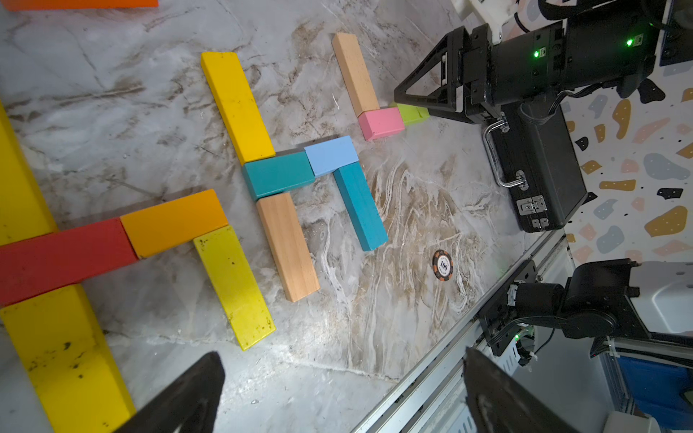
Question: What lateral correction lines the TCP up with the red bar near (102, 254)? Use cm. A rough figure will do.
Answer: Should be 15cm left.

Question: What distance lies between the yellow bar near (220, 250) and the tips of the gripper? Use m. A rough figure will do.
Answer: Around 0.14m to the yellow bar near (220, 250).

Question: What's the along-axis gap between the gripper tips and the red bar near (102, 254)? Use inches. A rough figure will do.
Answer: Around 3in to go.

